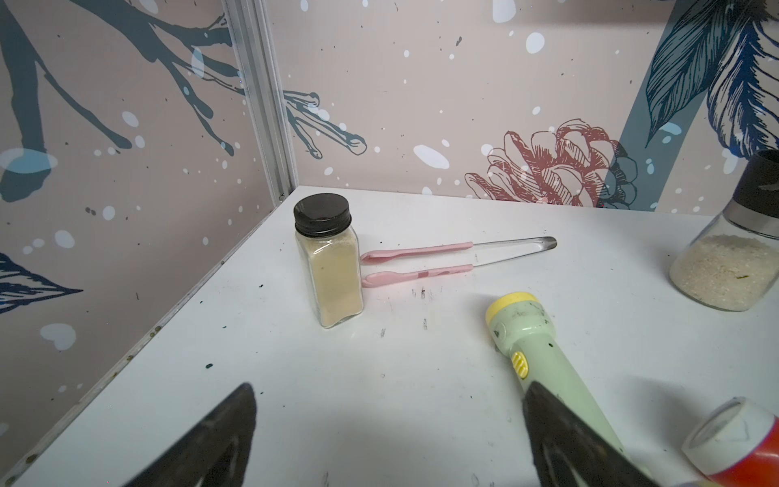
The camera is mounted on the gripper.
Measured from the fingertips, the square spice jar near (330,261) is 127 mm away.
Straight-line range from the fingertips to the pale green flashlight near (531,337): 145 mm.
